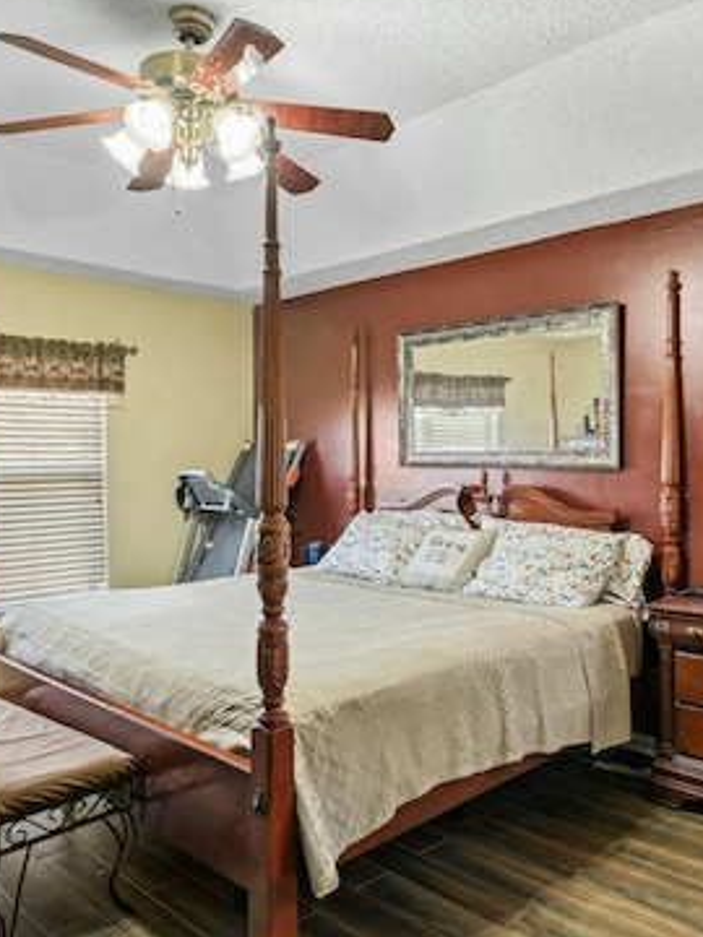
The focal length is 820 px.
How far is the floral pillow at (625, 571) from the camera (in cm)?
362.1
